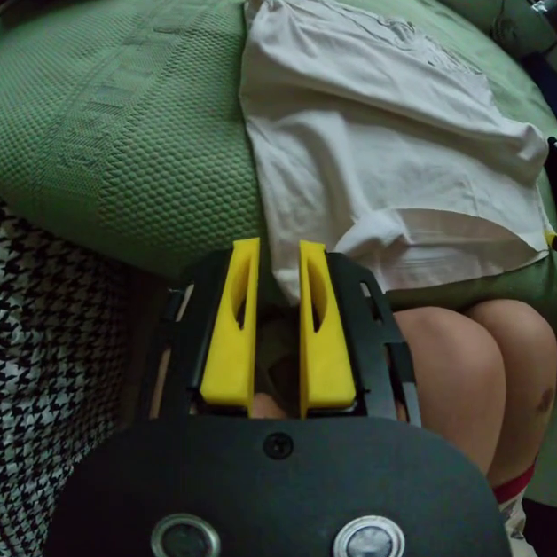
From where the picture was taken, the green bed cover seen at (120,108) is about 18.5 cm away.
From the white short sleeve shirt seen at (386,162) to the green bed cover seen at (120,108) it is 29.9 cm.
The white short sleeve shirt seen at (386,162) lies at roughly 25.2 cm from the camera.
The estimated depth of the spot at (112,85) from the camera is 18.4 cm.
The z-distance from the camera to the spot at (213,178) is 20.9 cm.
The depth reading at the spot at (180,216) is 21.0 cm.
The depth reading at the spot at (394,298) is 26.8 cm.
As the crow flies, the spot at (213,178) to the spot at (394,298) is 23.1 cm.
